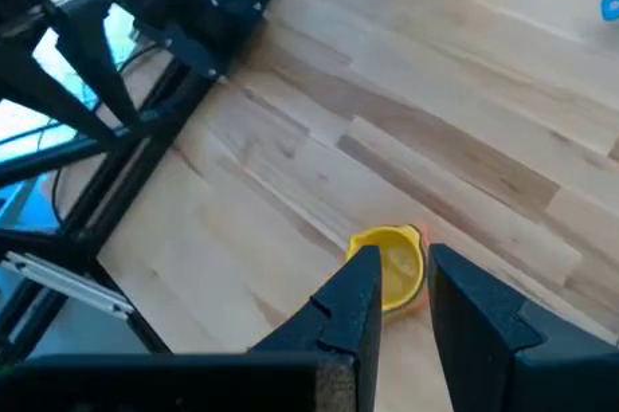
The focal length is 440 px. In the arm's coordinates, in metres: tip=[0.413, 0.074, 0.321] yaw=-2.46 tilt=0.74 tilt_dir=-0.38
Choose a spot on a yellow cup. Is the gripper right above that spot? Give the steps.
Yellow cup: pixel (396, 274)
Spot straight below the gripper: (526, 294)
Gap right in the image ~ -0.107 m
Gap up in the image ~ 0.019 m
Image right, in the arm's axes = (cos(yaw), sin(yaw)) = (cos(-2.46), sin(-2.46)) = (-0.777, -0.630)
Image up, in the arm's axes = (-sin(yaw), cos(yaw)) = (0.630, -0.777)
Move = gap right * image right + gap up * image up = -0.107 * (-0.777, -0.630) + 0.019 * (0.630, -0.777) = (0.095, 0.053) m
Goal = tip + move = (0.413, 0.074) + (0.095, 0.053) = (0.508, 0.127) m
Length of the move = sqrt(0.095**2 + 0.053**2) = 0.109 m
Lined up (within 0.02 m)? 0.109 >= 0.02, so no
